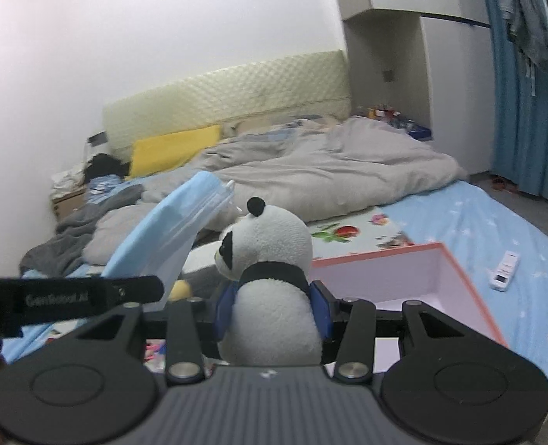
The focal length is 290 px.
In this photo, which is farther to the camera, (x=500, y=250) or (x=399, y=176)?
(x=399, y=176)

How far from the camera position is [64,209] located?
1630 millimetres

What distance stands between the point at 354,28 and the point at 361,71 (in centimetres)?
33.8

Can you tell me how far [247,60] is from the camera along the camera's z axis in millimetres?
1800

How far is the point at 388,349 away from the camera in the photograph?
397 mm

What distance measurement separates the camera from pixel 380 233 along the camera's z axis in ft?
2.291

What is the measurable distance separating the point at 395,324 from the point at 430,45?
200.0cm

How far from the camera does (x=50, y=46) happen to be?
1426mm

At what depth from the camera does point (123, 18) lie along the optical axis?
1.504 metres

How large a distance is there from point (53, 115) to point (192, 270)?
2.121 metres

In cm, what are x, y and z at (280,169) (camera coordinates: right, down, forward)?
(2.1, -17.3, 93.7)

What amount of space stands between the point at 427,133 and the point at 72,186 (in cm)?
248.5

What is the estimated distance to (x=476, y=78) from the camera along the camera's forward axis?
59.76 inches

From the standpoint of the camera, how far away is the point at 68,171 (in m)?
1.642

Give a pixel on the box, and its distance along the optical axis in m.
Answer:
(421, 273), 0.461 m

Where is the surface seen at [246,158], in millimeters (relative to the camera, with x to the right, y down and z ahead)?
(-108, -249, 1094)

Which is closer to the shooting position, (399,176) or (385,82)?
(399,176)

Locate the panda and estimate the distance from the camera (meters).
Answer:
(271, 277), 0.125 meters

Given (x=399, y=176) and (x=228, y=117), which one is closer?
(x=399, y=176)
